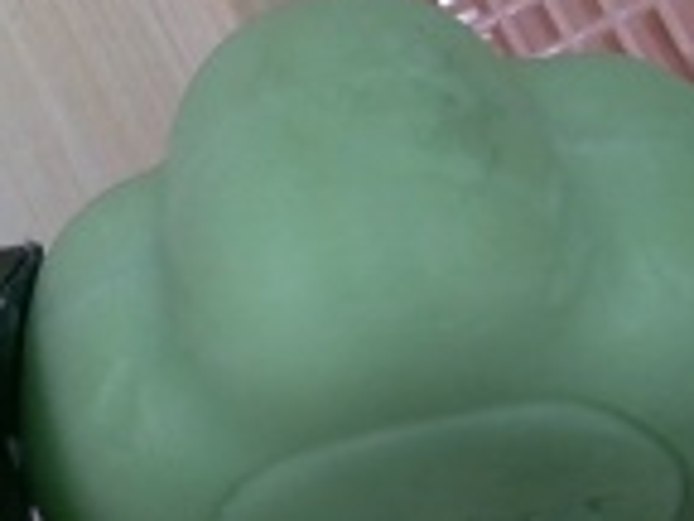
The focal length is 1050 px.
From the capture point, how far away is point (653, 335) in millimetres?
69

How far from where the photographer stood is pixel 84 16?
0.188m

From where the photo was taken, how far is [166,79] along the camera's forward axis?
0.620 feet

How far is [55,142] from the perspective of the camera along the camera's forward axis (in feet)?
0.610

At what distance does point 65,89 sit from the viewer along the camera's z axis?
0.612ft

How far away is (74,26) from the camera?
0.615 feet

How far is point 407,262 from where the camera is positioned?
0.062 metres
